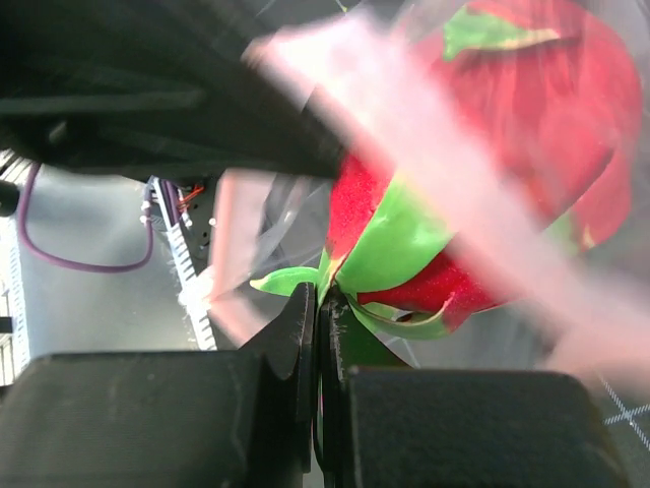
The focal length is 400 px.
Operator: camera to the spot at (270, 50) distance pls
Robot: Roughly 8.2cm.
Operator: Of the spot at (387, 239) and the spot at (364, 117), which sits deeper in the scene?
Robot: The spot at (387, 239).
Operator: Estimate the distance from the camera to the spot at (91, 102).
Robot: Roughly 8.7cm.
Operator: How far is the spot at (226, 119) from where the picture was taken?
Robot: Roughly 9.0cm.
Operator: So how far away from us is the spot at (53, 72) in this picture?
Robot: Roughly 8.7cm.
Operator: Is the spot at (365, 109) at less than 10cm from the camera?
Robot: Yes.
